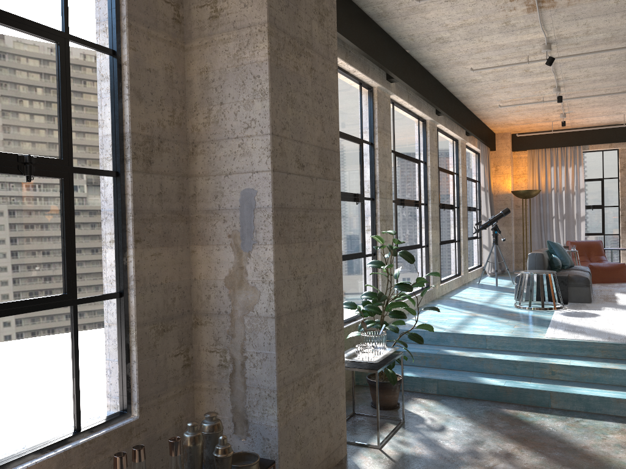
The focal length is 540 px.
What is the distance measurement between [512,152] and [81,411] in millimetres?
12063

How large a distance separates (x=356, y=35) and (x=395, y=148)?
213cm

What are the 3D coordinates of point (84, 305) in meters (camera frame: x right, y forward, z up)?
(-1.10, 2.61, -0.34)

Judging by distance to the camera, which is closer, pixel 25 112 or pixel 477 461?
pixel 25 112

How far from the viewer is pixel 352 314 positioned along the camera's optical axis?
5.55m

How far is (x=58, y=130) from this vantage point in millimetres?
2498

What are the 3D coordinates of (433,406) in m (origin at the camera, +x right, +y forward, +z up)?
(1.05, 4.72, -1.50)

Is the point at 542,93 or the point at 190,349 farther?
the point at 542,93

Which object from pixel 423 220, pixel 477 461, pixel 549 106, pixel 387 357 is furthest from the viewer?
pixel 549 106

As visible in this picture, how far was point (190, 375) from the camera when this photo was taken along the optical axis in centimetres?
318

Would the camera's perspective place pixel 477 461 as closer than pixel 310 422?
No

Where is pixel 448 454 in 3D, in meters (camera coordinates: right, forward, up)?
(0.93, 3.74, -1.52)

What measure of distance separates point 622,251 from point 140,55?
11.9 metres

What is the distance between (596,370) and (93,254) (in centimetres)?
426

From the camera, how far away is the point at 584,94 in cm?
892

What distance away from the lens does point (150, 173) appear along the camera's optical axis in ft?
9.57

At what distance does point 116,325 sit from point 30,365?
494 mm

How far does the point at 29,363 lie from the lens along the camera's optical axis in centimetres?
235

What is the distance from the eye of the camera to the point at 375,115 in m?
6.12

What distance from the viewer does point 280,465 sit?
2968 mm

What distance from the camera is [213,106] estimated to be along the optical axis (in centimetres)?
311

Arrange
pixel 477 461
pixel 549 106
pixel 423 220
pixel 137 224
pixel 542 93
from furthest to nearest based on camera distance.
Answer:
1. pixel 549 106
2. pixel 542 93
3. pixel 423 220
4. pixel 477 461
5. pixel 137 224

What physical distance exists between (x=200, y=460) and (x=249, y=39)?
2.19 m
